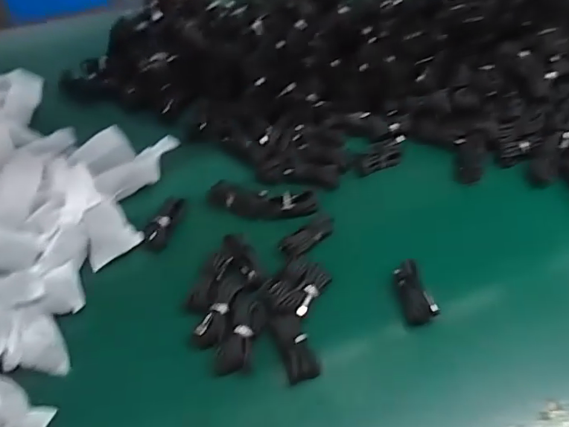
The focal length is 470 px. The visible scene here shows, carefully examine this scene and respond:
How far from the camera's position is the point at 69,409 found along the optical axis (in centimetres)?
55.3

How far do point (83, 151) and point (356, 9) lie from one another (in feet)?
1.61

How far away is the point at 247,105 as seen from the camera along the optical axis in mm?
751

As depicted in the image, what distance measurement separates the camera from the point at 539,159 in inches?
26.18

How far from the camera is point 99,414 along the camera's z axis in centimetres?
58.2

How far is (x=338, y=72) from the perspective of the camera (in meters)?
0.75

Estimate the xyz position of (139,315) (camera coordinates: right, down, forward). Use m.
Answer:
(-0.187, 0.132, 0.625)

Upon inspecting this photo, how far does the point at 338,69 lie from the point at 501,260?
0.40 meters

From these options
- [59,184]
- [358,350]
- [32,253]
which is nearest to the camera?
[32,253]

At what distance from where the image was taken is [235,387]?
0.71 metres

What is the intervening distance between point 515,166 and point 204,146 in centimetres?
46.7

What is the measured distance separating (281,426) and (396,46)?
0.63m

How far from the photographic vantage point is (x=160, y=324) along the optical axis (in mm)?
650

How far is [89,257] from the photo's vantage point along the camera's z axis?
589 mm

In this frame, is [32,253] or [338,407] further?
[338,407]

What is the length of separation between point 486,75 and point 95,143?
1.933ft

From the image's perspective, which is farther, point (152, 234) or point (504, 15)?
point (504, 15)

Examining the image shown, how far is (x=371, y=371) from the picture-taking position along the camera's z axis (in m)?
0.76

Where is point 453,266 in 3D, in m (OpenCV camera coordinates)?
(0.273, 0.086, 0.739)

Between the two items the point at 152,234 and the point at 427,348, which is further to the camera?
the point at 427,348

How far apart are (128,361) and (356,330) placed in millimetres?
358

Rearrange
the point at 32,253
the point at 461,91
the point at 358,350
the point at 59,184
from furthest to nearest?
1. the point at 358,350
2. the point at 461,91
3. the point at 59,184
4. the point at 32,253

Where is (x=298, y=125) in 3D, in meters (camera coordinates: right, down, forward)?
(0.023, -0.135, 0.719)
